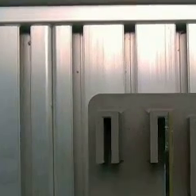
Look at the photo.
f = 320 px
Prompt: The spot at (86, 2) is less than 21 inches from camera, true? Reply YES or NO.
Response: YES

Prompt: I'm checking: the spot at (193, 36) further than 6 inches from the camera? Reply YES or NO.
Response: YES

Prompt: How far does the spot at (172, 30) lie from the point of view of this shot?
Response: Approximately 9.6 inches.

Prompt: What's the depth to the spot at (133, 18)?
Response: The spot at (133, 18) sits about 9.8 inches away.

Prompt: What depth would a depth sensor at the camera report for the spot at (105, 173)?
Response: Somewhere near 9.0 inches.

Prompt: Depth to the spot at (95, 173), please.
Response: Approximately 9.1 inches.

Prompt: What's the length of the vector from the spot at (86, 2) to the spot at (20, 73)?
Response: 3.0 inches or so.

